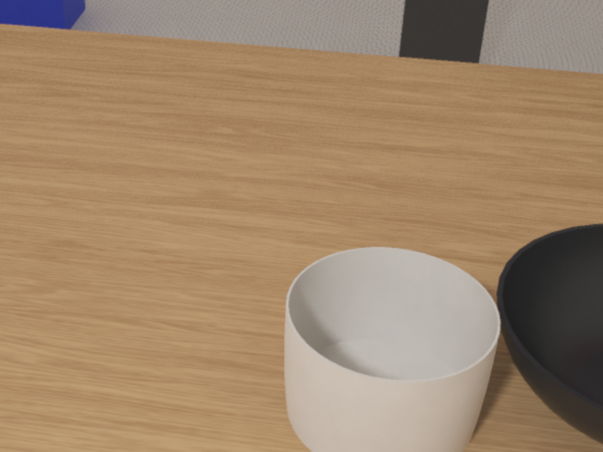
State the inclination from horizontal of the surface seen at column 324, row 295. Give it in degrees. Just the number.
89
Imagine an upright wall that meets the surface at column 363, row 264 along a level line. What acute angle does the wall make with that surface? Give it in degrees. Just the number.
0
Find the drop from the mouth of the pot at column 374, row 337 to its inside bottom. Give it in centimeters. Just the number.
6.3
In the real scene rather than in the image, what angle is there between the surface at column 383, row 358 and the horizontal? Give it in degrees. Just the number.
0
